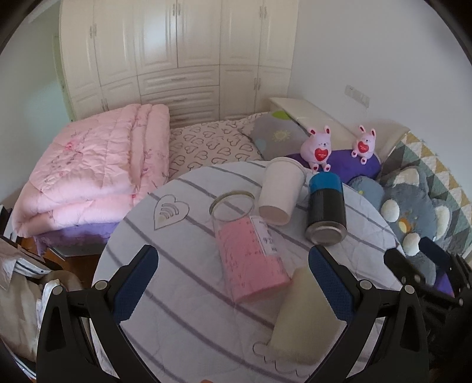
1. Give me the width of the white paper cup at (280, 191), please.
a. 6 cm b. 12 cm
a
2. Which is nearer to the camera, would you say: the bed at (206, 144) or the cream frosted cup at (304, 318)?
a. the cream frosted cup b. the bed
a
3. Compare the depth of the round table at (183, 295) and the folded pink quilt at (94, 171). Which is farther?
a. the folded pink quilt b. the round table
a
